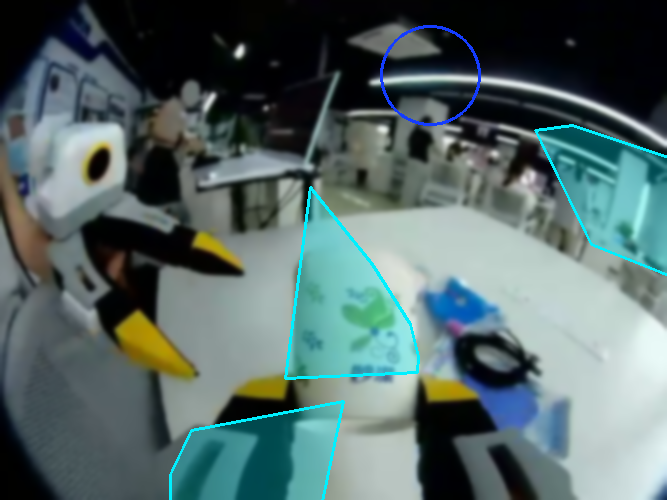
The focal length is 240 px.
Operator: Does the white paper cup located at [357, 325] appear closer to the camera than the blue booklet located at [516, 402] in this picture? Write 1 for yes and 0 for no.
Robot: 1
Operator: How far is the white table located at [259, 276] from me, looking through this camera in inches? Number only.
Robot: 15.6
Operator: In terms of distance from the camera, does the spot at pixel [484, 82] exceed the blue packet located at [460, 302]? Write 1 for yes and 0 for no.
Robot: 1
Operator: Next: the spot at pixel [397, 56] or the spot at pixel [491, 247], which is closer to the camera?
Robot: spot at pixel [491, 247]
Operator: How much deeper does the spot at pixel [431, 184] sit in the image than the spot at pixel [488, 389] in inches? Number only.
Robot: 96.7
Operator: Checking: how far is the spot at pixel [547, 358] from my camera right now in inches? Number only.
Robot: 9.2
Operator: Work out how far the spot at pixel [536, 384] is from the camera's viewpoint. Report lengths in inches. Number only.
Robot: 7.3
